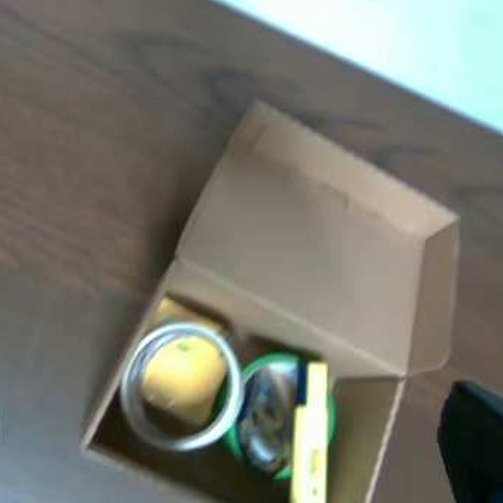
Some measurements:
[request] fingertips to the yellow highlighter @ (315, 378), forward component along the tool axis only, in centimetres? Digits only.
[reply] 21.4
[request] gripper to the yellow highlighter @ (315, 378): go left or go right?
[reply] right
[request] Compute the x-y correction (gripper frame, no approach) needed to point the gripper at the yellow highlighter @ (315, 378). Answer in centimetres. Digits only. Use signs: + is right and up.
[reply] [7.8, -19.0]
